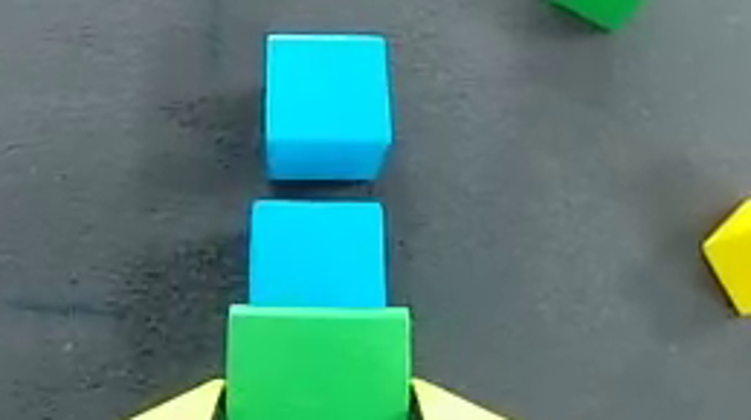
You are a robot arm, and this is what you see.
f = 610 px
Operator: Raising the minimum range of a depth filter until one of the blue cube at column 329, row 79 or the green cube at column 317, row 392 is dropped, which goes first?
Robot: the green cube
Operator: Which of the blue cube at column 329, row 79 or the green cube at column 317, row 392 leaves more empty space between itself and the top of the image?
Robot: the green cube
